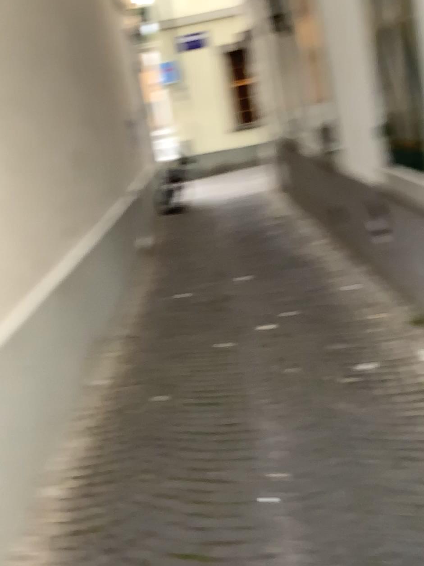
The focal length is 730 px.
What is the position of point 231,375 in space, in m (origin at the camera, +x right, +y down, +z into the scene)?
(0.11, 0.53, 4.20)

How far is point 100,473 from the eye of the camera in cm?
322

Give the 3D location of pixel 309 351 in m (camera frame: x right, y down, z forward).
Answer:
(0.58, 0.41, 4.30)

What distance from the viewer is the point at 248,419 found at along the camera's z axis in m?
3.57

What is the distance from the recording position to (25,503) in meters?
2.88

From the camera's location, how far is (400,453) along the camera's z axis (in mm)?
2891

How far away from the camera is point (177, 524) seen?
8.97 feet

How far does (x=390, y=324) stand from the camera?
14.6 ft

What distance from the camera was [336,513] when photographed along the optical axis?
8.51ft

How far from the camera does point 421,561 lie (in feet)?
7.26

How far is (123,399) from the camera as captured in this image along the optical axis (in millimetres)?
4092
